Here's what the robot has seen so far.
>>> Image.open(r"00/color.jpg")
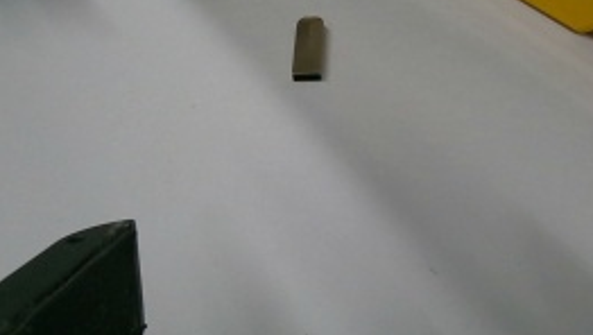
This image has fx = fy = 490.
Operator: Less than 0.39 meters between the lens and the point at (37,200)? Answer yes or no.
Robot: Yes.
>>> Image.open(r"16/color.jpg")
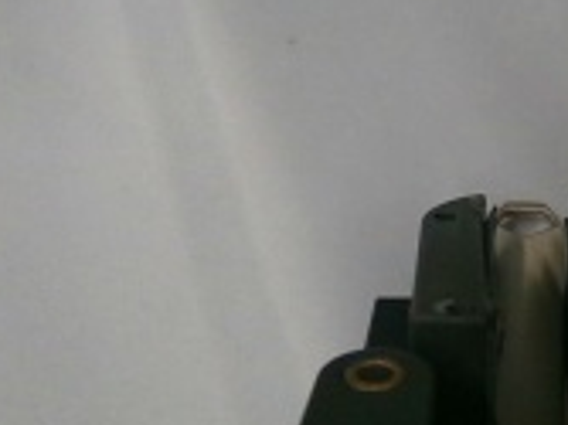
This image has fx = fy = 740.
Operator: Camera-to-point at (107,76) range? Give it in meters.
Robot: 0.151 meters.
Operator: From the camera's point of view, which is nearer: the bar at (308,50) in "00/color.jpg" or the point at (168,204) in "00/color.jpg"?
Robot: The point at (168,204) in "00/color.jpg".
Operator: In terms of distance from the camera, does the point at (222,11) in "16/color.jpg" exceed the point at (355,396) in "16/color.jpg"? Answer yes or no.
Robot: Yes.
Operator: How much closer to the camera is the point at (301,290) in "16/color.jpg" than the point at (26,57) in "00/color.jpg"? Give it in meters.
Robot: 0.117 meters.
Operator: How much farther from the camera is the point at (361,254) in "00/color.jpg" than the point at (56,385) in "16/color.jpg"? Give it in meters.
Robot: 0.025 meters.
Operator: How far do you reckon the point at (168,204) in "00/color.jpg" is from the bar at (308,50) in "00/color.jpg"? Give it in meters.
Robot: 0.089 meters.
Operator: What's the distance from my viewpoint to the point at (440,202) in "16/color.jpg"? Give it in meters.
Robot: 0.122 meters.
